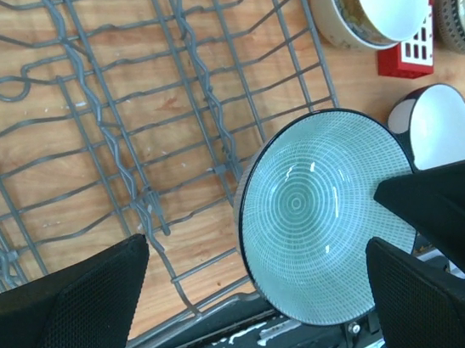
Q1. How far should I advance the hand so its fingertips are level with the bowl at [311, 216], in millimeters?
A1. about 57 mm

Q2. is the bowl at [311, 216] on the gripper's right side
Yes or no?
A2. yes

